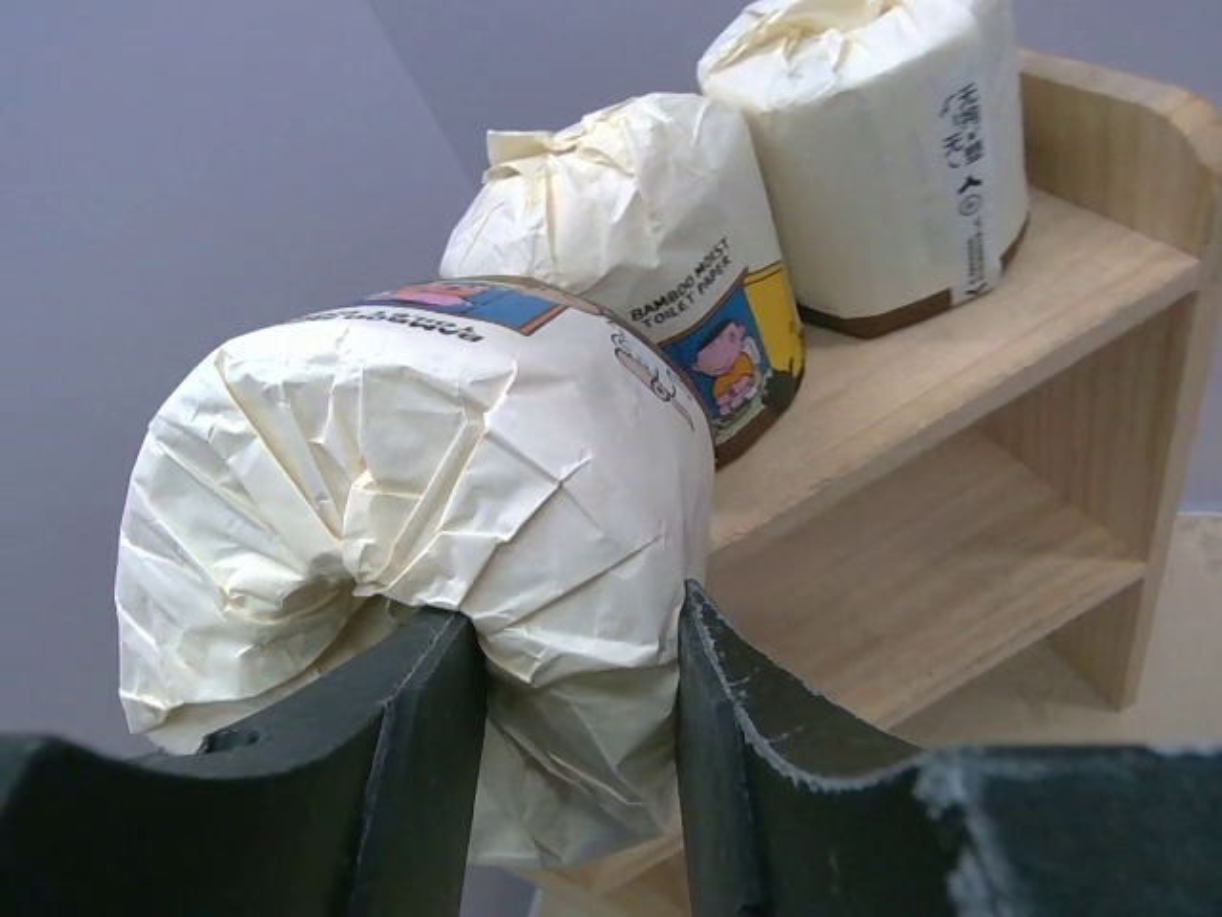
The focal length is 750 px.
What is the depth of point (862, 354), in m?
0.310
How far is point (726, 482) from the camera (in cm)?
29.5
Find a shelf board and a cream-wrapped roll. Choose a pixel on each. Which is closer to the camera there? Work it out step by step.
Shelf board: pixel (1083, 281), depth: about 29.0 cm
Cream-wrapped roll: pixel (482, 449), depth: about 11.4 cm
Compare the depths: 11.4 < 29.0
Closer to the camera: cream-wrapped roll
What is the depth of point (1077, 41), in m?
0.409
